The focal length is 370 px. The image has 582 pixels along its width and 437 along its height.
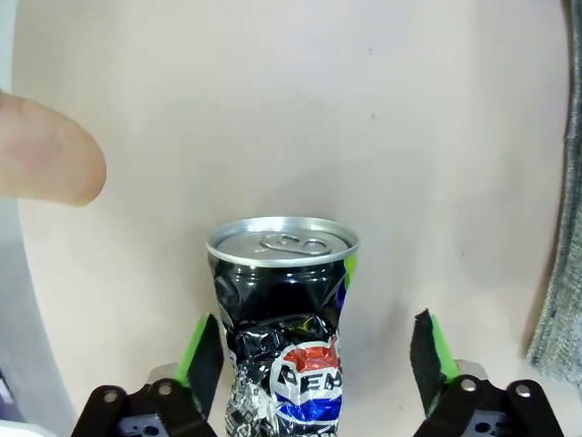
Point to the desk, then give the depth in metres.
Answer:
(273,103), 0.137 metres

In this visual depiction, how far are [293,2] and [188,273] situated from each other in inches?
4.69

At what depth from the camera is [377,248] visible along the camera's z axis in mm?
154

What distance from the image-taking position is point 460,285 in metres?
0.161

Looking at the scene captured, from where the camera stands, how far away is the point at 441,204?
5.92 inches

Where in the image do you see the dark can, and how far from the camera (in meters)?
(281, 317), 0.109 meters

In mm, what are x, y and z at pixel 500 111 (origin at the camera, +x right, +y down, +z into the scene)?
(93, -49, 141)

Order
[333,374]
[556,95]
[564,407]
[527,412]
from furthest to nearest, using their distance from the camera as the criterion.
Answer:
1. [564,407]
2. [556,95]
3. [333,374]
4. [527,412]

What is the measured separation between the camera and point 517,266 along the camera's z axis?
0.528 feet

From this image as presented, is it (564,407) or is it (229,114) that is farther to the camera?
(564,407)

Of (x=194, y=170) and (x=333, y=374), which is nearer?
(x=333, y=374)

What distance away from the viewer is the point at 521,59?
13.5 cm

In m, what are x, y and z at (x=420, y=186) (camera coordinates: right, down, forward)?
(0.054, -0.014, 0.148)

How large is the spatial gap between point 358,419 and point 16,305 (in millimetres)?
1459

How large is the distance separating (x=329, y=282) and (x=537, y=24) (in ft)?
0.518

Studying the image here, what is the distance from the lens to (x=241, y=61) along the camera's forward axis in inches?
5.18

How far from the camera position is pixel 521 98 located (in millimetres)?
140

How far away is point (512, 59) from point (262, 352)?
0.163 meters

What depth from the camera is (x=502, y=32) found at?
5.19 inches
